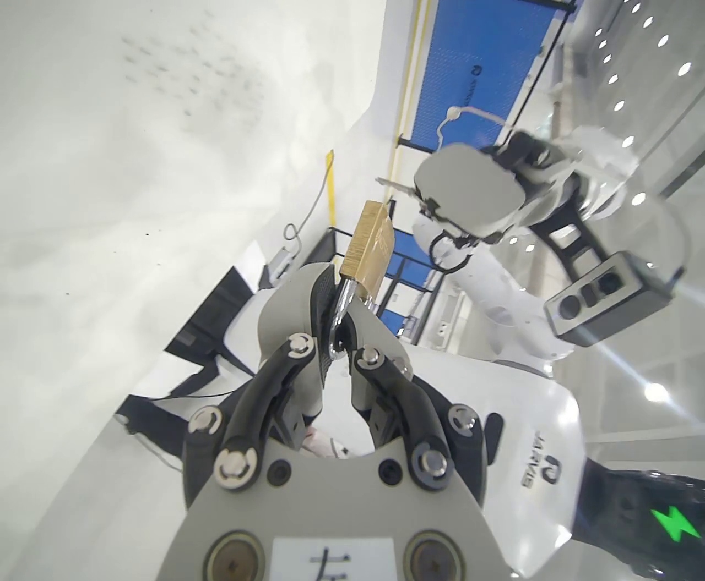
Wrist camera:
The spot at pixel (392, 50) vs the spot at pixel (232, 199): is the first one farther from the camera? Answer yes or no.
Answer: Yes.
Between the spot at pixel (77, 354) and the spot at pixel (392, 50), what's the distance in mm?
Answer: Best guess: 2885 millimetres.
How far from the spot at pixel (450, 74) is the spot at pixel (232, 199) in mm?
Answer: I get 3301 millimetres.
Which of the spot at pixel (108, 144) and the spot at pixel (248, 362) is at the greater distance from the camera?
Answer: The spot at pixel (248, 362) is the farther one.
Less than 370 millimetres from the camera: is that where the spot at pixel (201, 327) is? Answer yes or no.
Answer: No.
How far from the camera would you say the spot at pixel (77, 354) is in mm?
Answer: Estimated at 210 millimetres.
